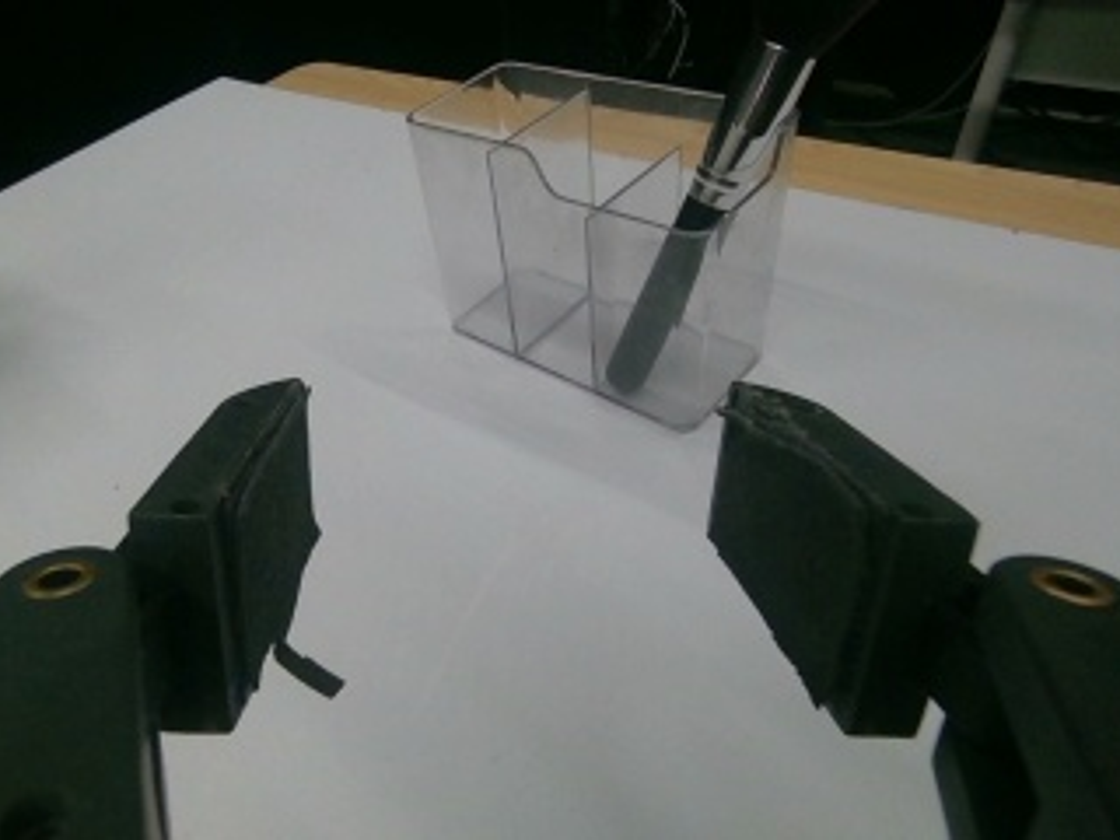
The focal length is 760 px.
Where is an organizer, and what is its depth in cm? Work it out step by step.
Position in the image: (554, 148)
Edge pixels: (427, 217), (772, 274)
Size in the image = √((772 − 427)² + (274 − 217)²) = 350 px
Actual size ≈ 13.5 cm
Depth = focal length × actual size ÷ size in the image = 760 × 13.5 ÷ 350 = 29.3 cm
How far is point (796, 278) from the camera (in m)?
0.340
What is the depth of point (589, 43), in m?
1.522
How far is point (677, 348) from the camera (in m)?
0.261
